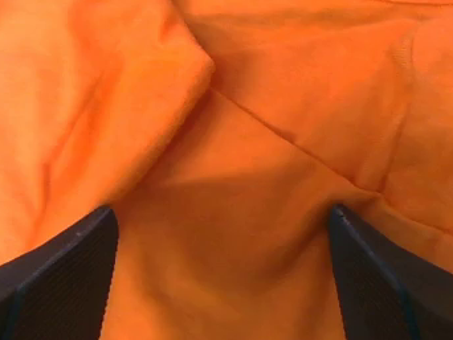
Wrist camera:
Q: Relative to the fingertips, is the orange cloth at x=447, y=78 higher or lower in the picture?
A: higher
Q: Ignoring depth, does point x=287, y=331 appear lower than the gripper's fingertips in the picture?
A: yes
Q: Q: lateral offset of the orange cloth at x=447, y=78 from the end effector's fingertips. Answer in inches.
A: 2.4 in to the right
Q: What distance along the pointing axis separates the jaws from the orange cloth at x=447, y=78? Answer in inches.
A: 0.8 in
